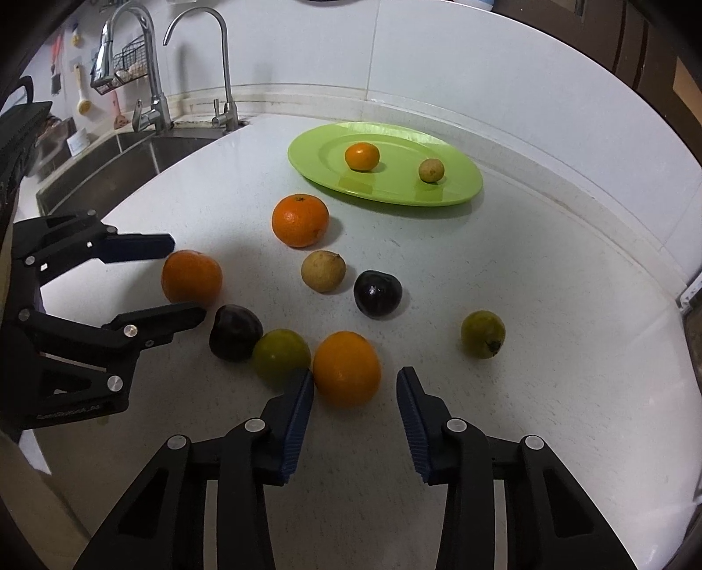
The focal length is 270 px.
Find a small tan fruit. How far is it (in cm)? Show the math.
Position in the image: (323, 270)
Edge pixels: (305, 258), (341, 282)
Size in pixels = √((341 - 305)² + (282 - 258)²) = 43 px
Physical size ≈ 2.6 cm
Depth = focal length · physical size / size in pixels = 270 · 2.6 / 43 = 16.3 cm
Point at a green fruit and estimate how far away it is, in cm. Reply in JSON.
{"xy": [481, 329], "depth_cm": 13.7}
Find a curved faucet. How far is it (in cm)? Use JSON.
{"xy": [227, 119], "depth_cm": 35.1}
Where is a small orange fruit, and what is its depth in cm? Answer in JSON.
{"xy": [347, 365], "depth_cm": 11.4}
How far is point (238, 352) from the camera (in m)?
0.12
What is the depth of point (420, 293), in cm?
17.6
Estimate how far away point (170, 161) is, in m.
0.45
